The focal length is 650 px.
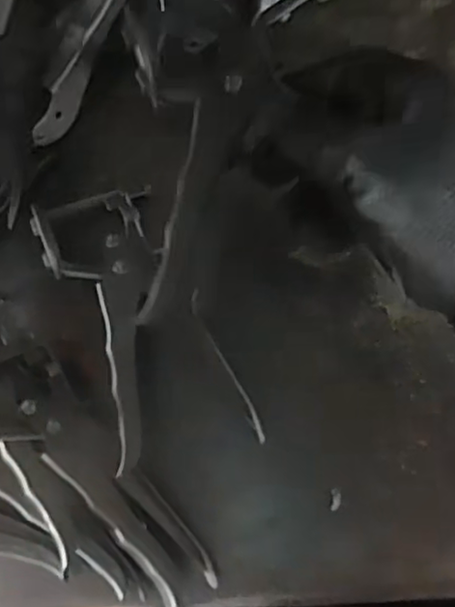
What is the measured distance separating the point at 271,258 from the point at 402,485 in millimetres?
143

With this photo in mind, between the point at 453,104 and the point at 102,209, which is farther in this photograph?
the point at 102,209

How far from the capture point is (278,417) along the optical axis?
0.36 meters

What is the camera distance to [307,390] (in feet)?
1.20

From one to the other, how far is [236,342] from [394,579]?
15.4cm

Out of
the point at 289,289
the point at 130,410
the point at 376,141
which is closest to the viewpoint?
the point at 376,141

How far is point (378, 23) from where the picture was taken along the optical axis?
15.77 inches

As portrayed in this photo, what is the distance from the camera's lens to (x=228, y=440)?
1.188 ft

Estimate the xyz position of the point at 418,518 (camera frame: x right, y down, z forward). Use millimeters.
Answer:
(103, 117, 349)

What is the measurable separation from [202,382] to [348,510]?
0.11 m

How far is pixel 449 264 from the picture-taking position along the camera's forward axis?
0.24 m

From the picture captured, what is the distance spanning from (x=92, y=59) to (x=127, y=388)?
0.19 metres

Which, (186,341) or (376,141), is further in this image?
(186,341)

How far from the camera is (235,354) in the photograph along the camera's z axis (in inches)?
14.45

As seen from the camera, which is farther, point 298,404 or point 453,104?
point 298,404

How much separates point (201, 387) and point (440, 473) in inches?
5.40

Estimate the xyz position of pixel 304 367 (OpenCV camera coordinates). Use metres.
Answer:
(0.043, 0.037, 0.368)

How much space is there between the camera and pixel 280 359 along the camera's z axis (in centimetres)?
36.9

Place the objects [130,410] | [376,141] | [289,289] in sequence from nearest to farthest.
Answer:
[376,141]
[130,410]
[289,289]

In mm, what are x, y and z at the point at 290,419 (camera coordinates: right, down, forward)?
(35, 66, 365)

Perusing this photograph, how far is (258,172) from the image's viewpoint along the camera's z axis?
30.3cm

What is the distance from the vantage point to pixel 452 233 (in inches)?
9.42

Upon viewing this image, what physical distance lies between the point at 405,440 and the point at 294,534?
8.0 centimetres
